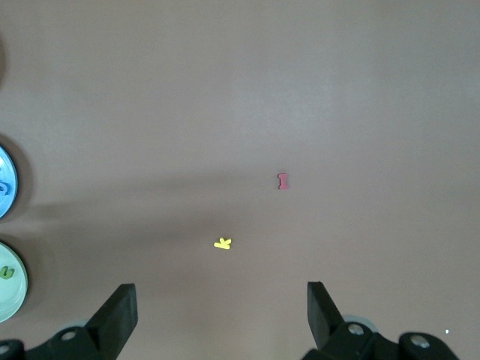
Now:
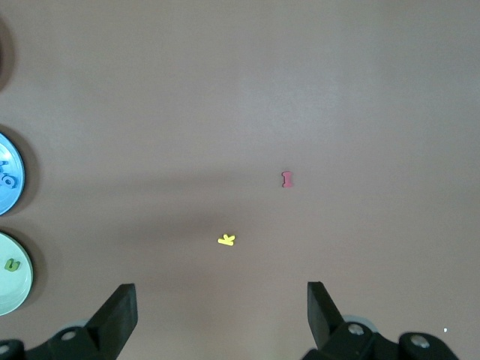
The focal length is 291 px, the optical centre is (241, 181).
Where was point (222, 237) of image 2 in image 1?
[218, 241]
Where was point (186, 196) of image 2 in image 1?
[181, 200]
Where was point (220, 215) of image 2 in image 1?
[215, 219]
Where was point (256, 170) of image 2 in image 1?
[252, 172]
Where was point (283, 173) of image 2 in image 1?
[278, 175]
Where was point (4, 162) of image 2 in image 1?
out of view
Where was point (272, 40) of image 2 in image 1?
[265, 41]
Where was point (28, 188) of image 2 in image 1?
[22, 195]
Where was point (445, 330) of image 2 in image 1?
[447, 331]
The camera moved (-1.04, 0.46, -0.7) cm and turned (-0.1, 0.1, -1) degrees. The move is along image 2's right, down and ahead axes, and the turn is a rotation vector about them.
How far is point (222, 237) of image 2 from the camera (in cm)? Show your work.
Same point in image 1: (218, 241)
Lens distortion: small
With the camera's turn undone = (218, 241) rotated by (0.1, -0.1, 1) degrees = (216, 240)
Parallax in x = 216 − 222 = -6 px, too small to triangulate
Depth by eye ≈ 61.8 cm
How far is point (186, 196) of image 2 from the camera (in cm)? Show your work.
Same point in image 1: (181, 200)
Lens distortion: small
With the camera's turn undone = (181, 200) rotated by (0.1, -0.1, 1) degrees = (180, 198)
Parallax in x = 180 − 186 = -6 px, too small to triangulate
Depth by eye ≈ 60.7 cm
